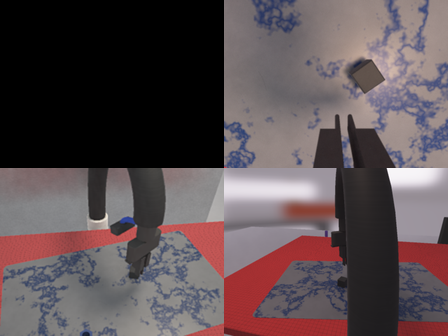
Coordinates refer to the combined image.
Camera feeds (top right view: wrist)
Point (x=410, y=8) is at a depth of 17.9 centimetres.
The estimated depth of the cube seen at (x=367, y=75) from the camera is 16.5 centimetres.
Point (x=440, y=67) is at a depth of 19.3 centimetres.
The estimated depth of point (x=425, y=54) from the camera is 19.0 centimetres.
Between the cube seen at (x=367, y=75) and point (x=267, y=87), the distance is 14.4 centimetres.
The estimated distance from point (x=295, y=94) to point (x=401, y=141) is 18.0 centimetres.
